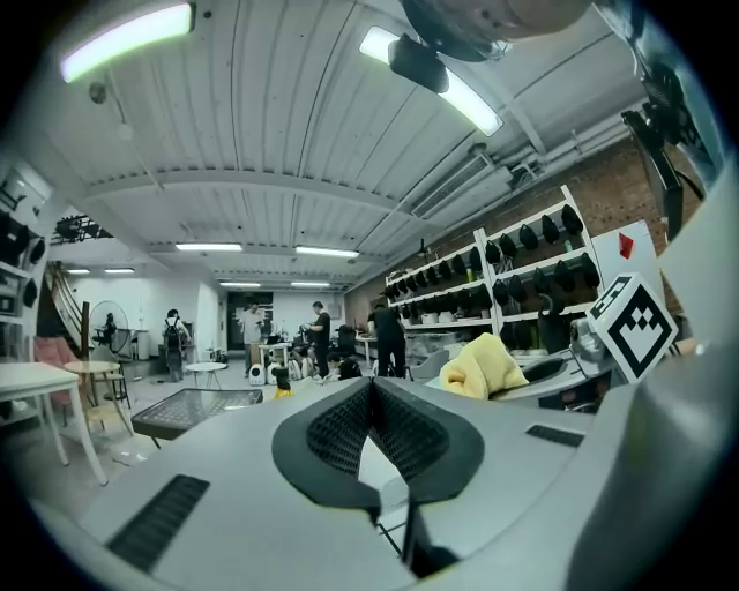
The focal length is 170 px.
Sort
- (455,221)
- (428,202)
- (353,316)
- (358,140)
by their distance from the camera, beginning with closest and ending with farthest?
1. (358,140)
2. (428,202)
3. (455,221)
4. (353,316)

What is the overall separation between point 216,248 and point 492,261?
4.096 meters

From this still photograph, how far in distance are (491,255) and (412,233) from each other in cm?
228.6

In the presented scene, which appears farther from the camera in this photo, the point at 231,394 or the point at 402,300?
the point at 402,300

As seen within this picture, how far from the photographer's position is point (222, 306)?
4.619m

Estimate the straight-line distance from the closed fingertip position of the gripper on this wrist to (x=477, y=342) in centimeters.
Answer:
11.8

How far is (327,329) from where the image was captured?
10.198 ft

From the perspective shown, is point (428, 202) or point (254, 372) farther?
point (254, 372)

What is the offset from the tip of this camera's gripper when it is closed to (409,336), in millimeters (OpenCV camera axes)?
(669, 659, 2672)

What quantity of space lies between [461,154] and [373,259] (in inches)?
128.02

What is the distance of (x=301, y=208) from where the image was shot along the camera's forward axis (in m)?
2.570

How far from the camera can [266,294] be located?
4.862 metres

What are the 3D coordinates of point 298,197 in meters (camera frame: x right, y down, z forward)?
(-1.042, -1.431, 2.316)

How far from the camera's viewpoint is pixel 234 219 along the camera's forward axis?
248.6 cm

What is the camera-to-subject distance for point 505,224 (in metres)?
2.011

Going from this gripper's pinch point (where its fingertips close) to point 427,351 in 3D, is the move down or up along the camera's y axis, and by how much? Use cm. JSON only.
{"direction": "down", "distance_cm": 81.0}

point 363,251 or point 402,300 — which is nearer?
point 402,300

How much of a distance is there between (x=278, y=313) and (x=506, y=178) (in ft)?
18.936

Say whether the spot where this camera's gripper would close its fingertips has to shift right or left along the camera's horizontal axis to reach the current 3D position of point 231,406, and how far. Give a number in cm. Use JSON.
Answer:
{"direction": "left", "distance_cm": 80.2}

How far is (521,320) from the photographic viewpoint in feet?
4.540

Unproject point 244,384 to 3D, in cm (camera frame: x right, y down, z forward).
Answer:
(-251.4, 186.4, 285.8)

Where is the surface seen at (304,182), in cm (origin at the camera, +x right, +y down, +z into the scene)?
(-81.4, -141.0, 193.0)

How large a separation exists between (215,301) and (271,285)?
193.4 centimetres

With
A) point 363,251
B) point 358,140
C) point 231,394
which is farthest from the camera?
point 363,251

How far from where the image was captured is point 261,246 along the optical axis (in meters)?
3.502

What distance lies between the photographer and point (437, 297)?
93.69 inches

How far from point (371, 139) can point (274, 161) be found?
1.151m
